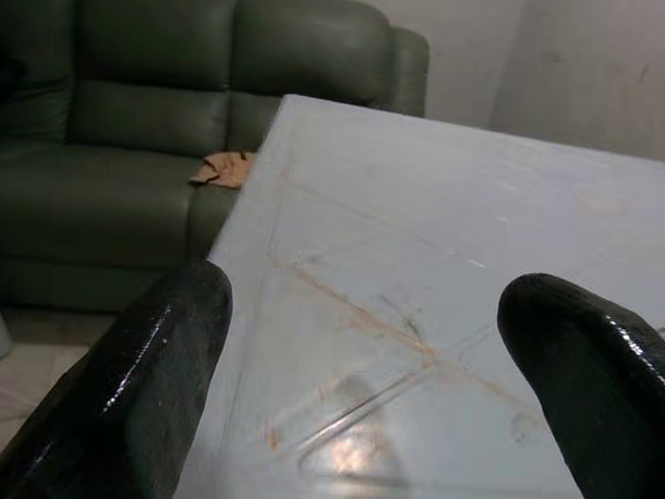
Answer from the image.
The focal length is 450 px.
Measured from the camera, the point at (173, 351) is 0.07 m away.
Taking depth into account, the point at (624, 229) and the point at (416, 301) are 0.31 m apart.
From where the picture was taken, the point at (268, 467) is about 0.16 m away.
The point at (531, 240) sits 0.38 m from the camera.
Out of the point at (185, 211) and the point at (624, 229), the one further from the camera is the point at (185, 211).
